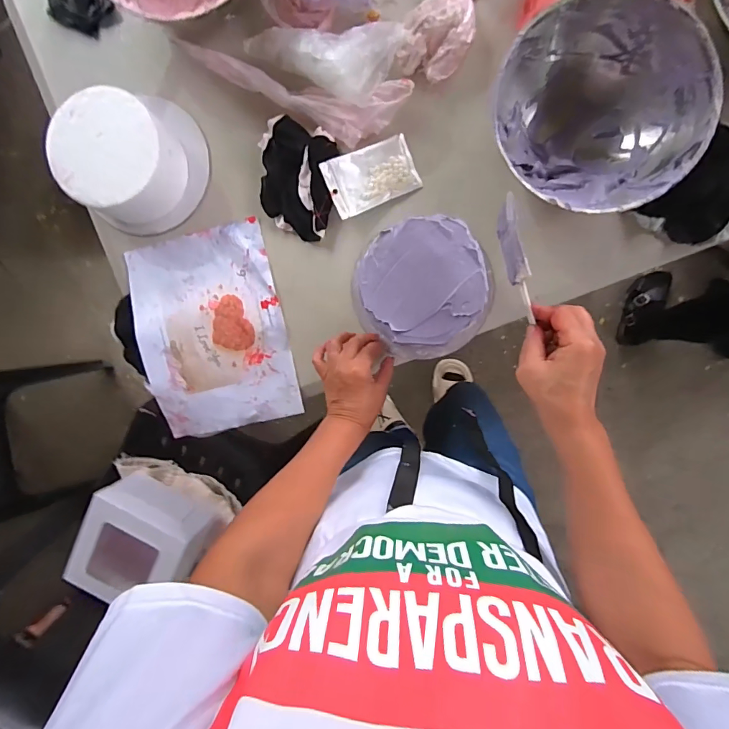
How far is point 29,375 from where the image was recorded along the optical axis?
4.492ft

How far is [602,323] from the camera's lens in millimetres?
1339

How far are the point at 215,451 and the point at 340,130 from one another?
803 millimetres

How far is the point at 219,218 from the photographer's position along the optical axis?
62.7cm

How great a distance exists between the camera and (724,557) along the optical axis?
4.678ft

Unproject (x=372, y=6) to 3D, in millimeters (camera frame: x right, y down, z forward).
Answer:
(10, -495, 576)

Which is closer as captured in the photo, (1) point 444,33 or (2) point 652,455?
(1) point 444,33

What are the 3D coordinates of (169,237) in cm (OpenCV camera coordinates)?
(-30.0, -19.5, 64.3)

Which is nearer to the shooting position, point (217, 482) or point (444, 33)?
point (444, 33)

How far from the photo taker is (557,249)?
60.0 cm

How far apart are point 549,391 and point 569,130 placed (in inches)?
16.30

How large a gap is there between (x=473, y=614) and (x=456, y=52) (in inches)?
25.36

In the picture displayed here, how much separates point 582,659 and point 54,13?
97.0 cm

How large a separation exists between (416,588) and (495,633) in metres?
0.049

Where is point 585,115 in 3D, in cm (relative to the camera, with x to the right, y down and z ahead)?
(30.2, -34.0, 56.8)

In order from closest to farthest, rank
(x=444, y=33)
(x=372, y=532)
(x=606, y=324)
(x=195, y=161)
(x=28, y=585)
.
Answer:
(x=372, y=532) < (x=444, y=33) < (x=195, y=161) < (x=28, y=585) < (x=606, y=324)

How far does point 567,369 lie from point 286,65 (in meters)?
0.551

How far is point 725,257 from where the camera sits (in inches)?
50.45

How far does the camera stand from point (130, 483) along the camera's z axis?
0.940 meters

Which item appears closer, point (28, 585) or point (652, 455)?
point (28, 585)

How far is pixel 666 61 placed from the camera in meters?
0.509

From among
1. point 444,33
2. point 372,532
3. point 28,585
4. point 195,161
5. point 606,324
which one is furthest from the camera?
point 606,324

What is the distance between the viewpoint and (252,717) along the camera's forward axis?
18.7 cm
